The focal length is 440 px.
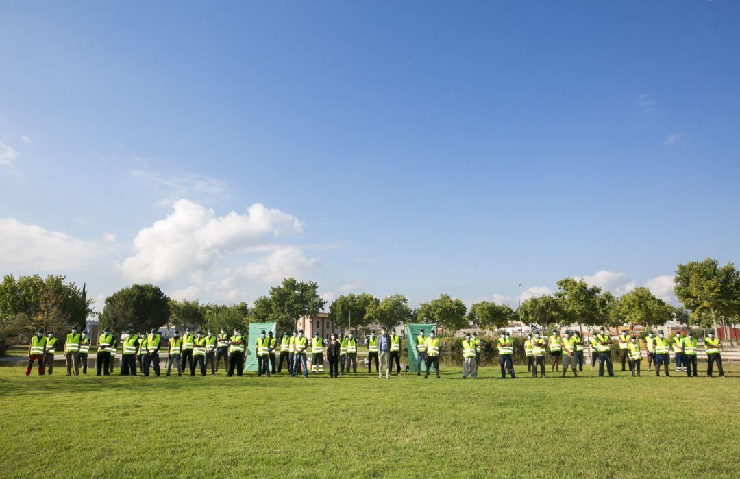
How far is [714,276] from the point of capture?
46.5 metres

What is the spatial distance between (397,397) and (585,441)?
18.7 feet

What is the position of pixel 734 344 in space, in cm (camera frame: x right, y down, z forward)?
(5093, 1463, 6188)

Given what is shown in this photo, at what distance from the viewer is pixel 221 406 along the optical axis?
1080 cm

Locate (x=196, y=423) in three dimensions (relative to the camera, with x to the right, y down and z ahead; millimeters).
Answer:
(-3447, 3644, 8797)

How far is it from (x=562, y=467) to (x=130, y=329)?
1972 cm

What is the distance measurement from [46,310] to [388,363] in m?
50.3

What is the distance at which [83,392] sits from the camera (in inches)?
513

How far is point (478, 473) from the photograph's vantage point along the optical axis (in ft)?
19.4

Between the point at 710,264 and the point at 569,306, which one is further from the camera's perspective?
the point at 569,306

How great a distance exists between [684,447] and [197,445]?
25.5 feet

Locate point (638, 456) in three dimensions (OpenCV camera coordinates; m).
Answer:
(4.02, 3.25, 6.64)

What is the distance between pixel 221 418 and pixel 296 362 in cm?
1139

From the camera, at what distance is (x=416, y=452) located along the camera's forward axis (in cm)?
685

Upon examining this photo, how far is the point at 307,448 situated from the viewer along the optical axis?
702 centimetres

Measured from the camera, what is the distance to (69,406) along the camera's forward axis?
10.6m

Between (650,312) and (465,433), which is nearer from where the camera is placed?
(465,433)

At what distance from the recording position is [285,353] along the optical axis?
76.3ft

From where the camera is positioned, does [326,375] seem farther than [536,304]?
No

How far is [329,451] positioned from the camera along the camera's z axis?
6863 mm

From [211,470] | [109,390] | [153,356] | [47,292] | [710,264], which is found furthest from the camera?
[47,292]

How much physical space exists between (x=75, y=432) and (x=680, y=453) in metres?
10.1

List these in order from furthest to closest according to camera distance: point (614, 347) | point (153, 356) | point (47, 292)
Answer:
point (47, 292), point (614, 347), point (153, 356)
